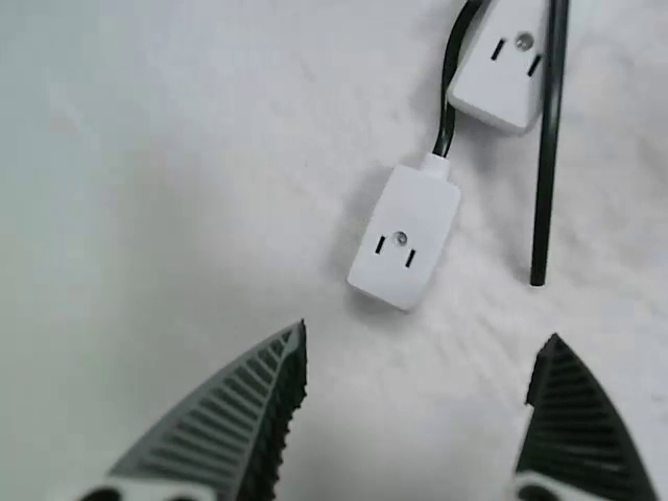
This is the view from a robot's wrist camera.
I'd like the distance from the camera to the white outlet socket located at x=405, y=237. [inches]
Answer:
Approx. 6.8in
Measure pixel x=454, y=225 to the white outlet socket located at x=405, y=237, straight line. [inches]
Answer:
Approx. 0.7in
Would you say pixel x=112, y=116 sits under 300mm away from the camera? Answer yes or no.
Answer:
Yes
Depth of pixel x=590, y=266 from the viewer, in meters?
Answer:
Approx. 0.159m
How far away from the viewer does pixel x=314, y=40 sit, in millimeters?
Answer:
Approx. 162mm
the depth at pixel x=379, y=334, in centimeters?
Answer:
Approx. 18.5cm
